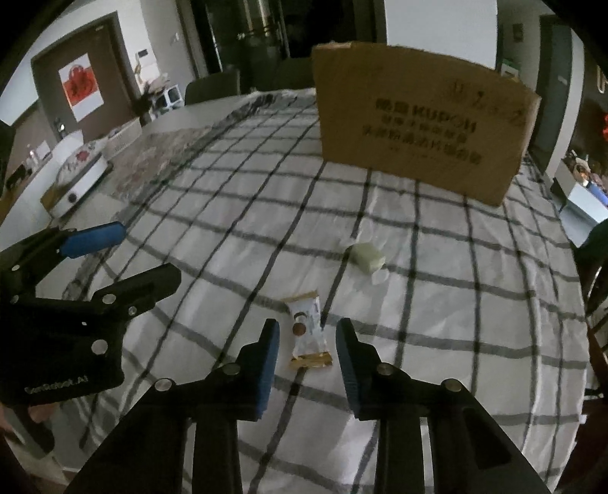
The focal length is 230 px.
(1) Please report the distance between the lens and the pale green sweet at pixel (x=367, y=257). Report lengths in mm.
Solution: 176 millimetres
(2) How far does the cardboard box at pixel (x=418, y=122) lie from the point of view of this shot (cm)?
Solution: 18.1 centimetres
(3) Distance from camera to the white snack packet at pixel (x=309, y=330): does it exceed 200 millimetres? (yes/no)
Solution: No
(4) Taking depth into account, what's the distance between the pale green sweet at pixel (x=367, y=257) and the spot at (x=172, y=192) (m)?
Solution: 0.292 metres
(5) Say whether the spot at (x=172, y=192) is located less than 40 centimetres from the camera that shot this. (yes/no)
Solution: Yes
